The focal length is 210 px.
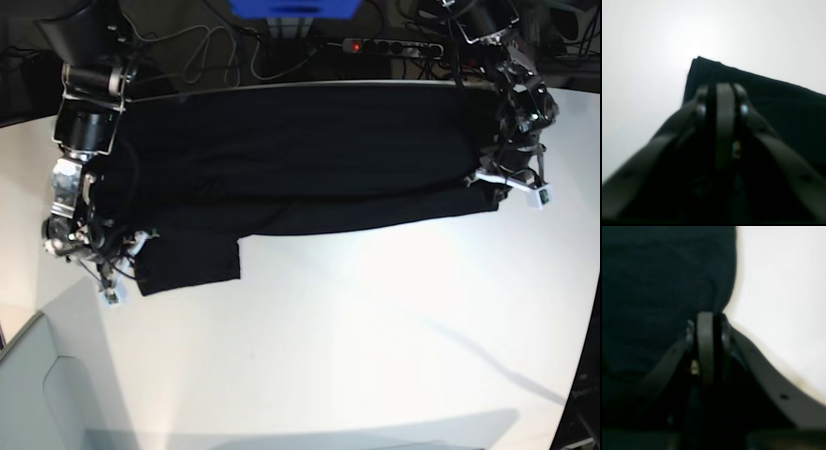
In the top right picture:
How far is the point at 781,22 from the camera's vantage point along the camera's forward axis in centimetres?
17.5

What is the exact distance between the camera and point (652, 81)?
146 mm

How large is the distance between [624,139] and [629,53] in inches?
2.41

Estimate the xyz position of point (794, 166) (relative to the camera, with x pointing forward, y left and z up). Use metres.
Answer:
(0.068, -0.027, -0.018)

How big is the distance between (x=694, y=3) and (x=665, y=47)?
4.5 cm

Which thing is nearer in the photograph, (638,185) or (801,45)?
(638,185)

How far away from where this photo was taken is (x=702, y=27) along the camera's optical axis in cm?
16.2

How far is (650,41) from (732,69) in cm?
6.4

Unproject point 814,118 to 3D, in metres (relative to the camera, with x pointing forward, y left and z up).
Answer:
(0.161, -0.079, -0.005)

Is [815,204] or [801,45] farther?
[801,45]

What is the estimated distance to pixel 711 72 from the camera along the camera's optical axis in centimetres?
15.5

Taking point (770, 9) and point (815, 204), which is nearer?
point (815, 204)

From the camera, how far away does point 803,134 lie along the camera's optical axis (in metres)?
0.160

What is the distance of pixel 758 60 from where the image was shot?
16.4 centimetres

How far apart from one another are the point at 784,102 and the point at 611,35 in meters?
0.136

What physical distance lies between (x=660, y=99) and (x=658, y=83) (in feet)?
0.038

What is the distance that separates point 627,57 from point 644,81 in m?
0.021

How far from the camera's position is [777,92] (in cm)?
15.9

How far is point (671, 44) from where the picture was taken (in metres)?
0.154

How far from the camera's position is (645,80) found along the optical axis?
0.478 feet

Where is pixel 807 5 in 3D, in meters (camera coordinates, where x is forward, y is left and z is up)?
(0.184, -0.084, 0.096)
